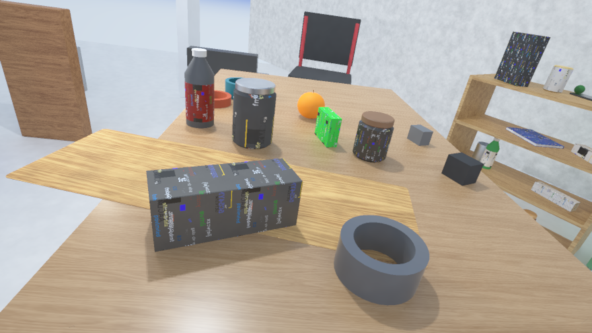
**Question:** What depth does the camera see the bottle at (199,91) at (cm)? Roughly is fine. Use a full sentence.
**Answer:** The bottle at (199,91) has a depth from the camera of 72 cm.

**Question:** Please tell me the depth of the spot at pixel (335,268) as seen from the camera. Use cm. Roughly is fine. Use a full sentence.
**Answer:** From the lens, the spot at pixel (335,268) is about 41 cm away.

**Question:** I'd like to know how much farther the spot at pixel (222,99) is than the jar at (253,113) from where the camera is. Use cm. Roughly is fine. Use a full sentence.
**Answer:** From the camera, the spot at pixel (222,99) is more distant than the jar at (253,113) by 25 cm.

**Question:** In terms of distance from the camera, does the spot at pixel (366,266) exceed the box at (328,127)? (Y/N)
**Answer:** N

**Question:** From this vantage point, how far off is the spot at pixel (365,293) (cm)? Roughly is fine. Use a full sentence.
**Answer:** Relative to the camera, the spot at pixel (365,293) sits at a depth of 37 cm.

